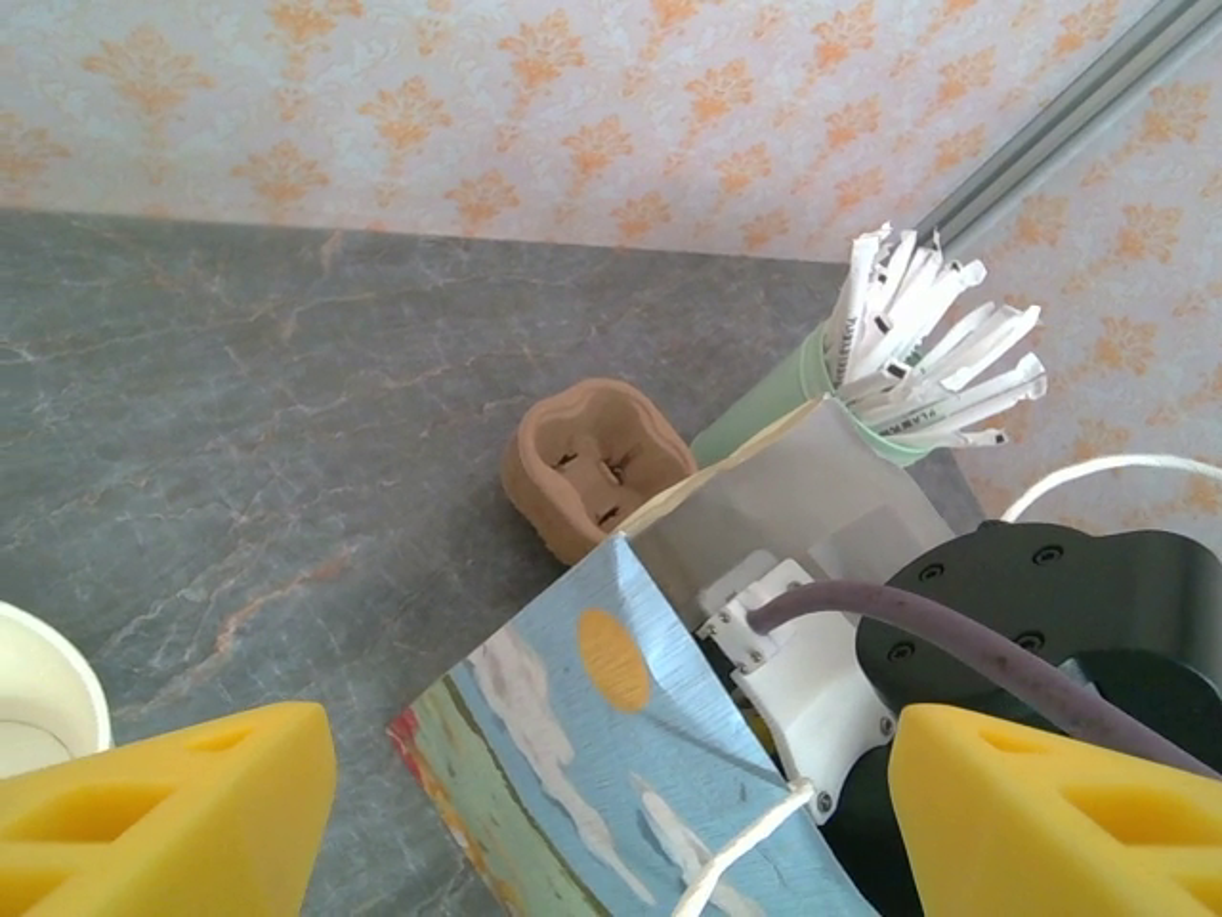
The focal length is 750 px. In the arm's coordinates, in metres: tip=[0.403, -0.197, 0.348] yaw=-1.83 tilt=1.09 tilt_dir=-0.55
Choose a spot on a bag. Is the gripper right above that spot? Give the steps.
Bag: at (587, 755)
Going straight down, the gripper lands at: (280, 877)
Gap right in the picture ≈ 0.062 m
Gap up in the picture ≈ 0.026 m
Picture right, in the arm's axes = (cos(yaw), sin(yaw)) = (cos(-1.83), sin(-1.83)) = (-0.256, -0.967)
Picture up, in the arm's axes = (-sin(yaw), cos(yaw)) = (0.967, -0.256)
Move = gap right × picture right + gap up × picture up = 0.062 × (-0.256, -0.967) + 0.026 × (0.967, -0.256) = (0.009, -0.067) m
New position = tip + move = (0.403, -0.197) + (0.009, -0.067) = (0.412, -0.264) m
Distance to move = √(0.009² + (-0.067)²) = 0.068 m
Lined up (within 0.02 m)? 0.068 ≥ 0.02, so no
